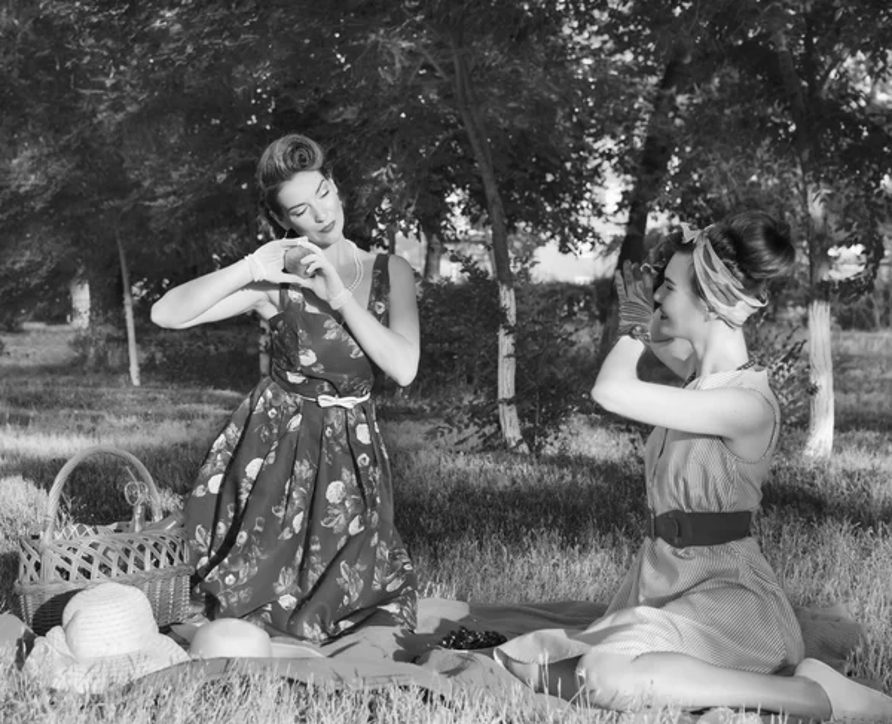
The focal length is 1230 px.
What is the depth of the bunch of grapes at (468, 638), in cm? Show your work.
Endpoints: (443, 637), (506, 641)
Actual size ≈ 21.7 cm
Size in pixels = √((506 − 443)² + (641 − 637)²) = 63 px
Distance from the camera = focal length × actual size ÷ size in pixels = 1230 × 21.7 ÷ 63 = 423.7 cm
